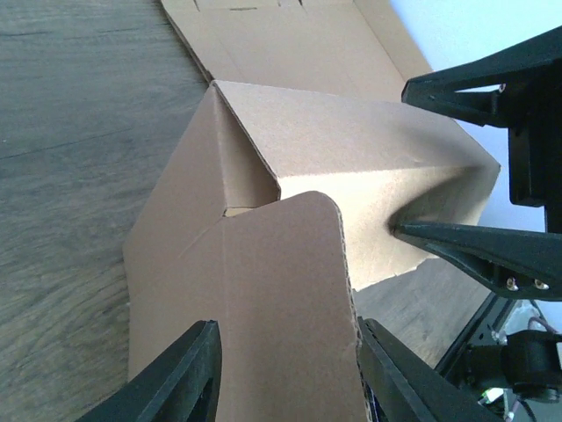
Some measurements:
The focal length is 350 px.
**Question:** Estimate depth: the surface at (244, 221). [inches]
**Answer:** 4.7 in.

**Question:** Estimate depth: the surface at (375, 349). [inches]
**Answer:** 2.9 in.

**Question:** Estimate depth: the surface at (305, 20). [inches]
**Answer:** 25.8 in.

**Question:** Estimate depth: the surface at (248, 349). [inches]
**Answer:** 4.2 in.

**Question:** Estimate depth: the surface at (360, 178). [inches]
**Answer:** 5.6 in.

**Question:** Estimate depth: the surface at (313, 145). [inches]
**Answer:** 5.5 in.

